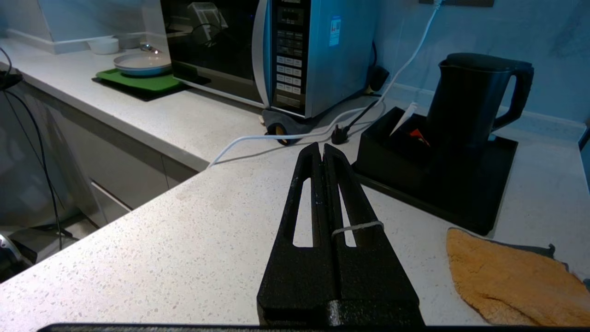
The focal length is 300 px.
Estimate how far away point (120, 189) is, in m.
1.06
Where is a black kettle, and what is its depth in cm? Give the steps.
Position in the image: (462, 120)
Edge pixels: (468, 148), (489, 56)
Size in pixels = sqrt((489 - 468)^2 + (148 - 56)^2) = 94 px
Actual size: about 18.3 cm
Depth = focal length * actual size / size in pixels = 300 * 18.3 / 94 = 58.4 cm
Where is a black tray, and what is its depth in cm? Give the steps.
Position in the image: (453, 187)
Edge pixels: (359, 148), (504, 189)
Size in pixels = sqrt((504 - 359)^2 + (189 - 148)^2) = 151 px
Actual size: about 26.5 cm
Depth = focal length * actual size / size in pixels = 300 * 26.5 / 151 = 52.6 cm
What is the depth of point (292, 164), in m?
0.58
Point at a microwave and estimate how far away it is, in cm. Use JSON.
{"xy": [275, 53], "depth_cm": 65.0}
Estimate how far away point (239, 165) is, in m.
0.58
